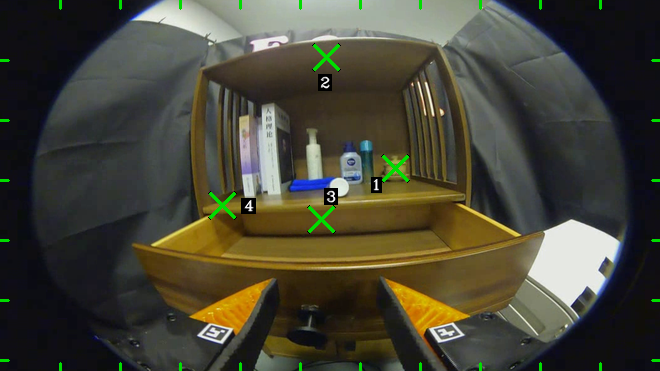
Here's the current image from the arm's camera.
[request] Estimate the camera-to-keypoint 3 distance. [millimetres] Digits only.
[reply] 456
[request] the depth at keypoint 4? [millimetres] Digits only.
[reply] 379
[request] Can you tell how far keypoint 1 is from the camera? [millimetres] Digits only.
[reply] 567
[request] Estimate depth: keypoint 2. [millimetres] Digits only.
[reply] 397
